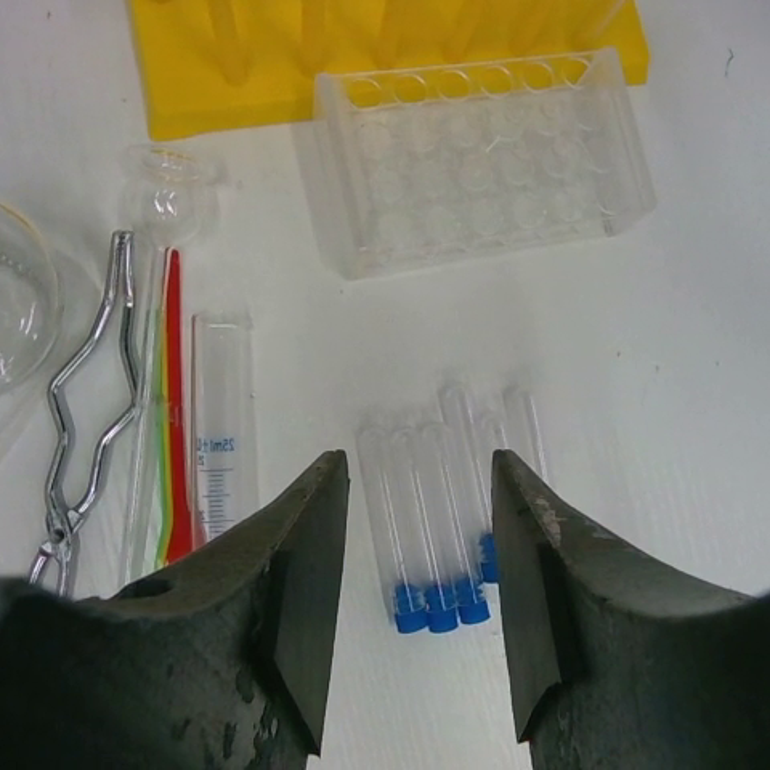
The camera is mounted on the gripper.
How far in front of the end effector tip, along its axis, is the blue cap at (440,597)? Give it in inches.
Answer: 0.6 inches
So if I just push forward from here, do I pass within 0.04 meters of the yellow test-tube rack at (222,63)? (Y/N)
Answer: N
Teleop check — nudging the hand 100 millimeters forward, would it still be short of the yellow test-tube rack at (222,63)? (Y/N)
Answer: Y
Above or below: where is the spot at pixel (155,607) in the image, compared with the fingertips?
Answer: below
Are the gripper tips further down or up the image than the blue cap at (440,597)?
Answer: up
